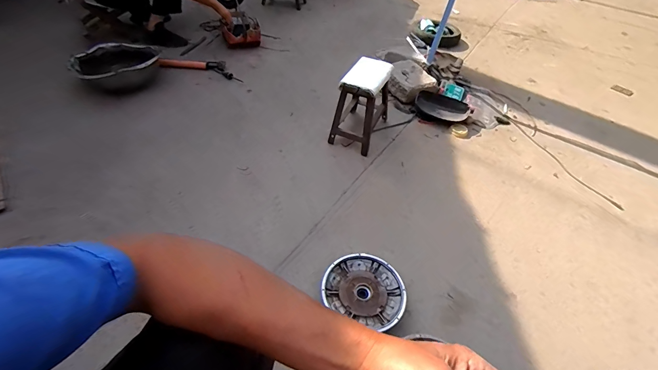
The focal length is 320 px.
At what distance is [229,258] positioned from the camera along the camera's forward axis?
0.316m

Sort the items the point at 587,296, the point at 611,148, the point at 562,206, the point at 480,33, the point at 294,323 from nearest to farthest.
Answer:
the point at 294,323
the point at 587,296
the point at 562,206
the point at 611,148
the point at 480,33

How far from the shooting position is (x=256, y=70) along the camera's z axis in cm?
155.4

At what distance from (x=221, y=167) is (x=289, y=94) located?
1.647 ft

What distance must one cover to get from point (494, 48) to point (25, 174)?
2223 millimetres

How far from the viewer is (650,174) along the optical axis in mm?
1189

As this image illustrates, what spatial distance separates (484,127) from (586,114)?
57.9 centimetres

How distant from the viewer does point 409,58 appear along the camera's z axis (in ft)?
5.004

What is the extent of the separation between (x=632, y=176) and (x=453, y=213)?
74.9 cm

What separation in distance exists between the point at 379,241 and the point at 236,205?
45.0 cm

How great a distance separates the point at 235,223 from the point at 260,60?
98.4cm

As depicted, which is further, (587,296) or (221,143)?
(221,143)

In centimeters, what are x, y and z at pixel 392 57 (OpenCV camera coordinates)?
(31.0, -62.7, 157.1)

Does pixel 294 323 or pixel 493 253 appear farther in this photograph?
pixel 493 253

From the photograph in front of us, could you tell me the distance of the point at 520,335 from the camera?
78.9 centimetres

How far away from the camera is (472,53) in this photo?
178.3cm

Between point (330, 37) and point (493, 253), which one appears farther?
point (330, 37)

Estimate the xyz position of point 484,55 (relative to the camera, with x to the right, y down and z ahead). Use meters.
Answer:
(0.872, -0.725, 1.793)

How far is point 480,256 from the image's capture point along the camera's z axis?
923 mm

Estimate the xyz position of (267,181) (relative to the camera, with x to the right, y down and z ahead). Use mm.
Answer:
(-207, -13, 1068)

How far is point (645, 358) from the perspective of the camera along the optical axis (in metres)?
0.760

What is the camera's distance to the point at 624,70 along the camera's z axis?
1740 millimetres

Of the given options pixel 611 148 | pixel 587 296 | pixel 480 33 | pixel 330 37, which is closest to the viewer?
pixel 587 296
